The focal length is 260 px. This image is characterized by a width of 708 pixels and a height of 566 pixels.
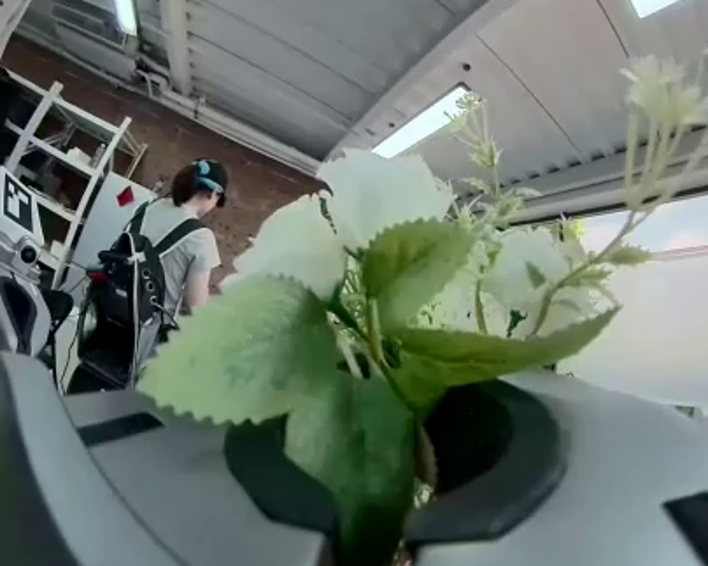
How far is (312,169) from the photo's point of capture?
115.57 inches

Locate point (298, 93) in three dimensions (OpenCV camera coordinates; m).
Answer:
(-0.614, -1.775, 2.169)

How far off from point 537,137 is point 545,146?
15.2 cm

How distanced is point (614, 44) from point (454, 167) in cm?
200.6

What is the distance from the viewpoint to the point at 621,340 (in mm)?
1665

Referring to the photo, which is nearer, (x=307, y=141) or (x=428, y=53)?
(x=428, y=53)

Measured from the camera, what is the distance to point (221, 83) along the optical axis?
89.70 inches

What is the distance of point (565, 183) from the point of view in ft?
6.422

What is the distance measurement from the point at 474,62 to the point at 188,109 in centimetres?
286.5

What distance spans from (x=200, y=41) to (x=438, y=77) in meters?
2.247

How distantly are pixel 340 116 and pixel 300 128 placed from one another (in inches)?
26.34

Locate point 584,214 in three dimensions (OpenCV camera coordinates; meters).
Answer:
(2.403, -0.602, 2.075)

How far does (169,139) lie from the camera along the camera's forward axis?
2505mm

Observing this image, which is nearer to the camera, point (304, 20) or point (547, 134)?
point (304, 20)

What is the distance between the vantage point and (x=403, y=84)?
149.2 centimetres

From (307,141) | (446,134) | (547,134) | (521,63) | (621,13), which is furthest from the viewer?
(307,141)

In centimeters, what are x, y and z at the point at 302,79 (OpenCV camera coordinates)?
(-55.3, -178.3, 197.2)

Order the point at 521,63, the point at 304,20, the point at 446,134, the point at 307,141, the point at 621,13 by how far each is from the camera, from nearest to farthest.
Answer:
1. the point at 621,13
2. the point at 521,63
3. the point at 304,20
4. the point at 446,134
5. the point at 307,141

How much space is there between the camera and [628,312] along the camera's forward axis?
1636 millimetres

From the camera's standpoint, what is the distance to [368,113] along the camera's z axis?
1.920 meters

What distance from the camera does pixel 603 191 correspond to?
165.7 centimetres

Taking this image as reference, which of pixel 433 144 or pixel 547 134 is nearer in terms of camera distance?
pixel 547 134

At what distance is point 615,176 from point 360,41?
248.5 centimetres
